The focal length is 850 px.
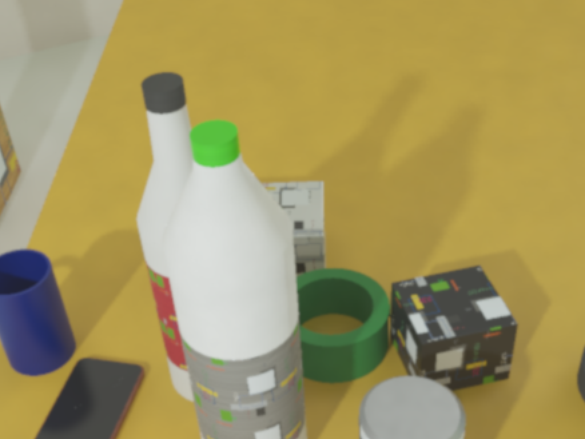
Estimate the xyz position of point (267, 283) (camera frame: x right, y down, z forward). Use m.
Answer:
(-0.016, 0.042, 0.549)

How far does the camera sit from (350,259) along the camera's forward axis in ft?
2.95

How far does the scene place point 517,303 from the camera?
832 mm

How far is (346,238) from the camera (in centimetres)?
92.7

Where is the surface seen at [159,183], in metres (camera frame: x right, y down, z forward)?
(-0.099, -0.027, 0.630)

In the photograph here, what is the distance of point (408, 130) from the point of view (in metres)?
1.09

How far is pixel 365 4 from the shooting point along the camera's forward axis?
140.4 cm

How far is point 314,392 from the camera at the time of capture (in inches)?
29.67

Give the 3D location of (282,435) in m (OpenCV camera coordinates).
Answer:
(-0.008, 0.167, 0.645)

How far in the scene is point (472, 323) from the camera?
0.72 metres

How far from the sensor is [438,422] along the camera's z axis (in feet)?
1.92

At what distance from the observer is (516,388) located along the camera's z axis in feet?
2.45
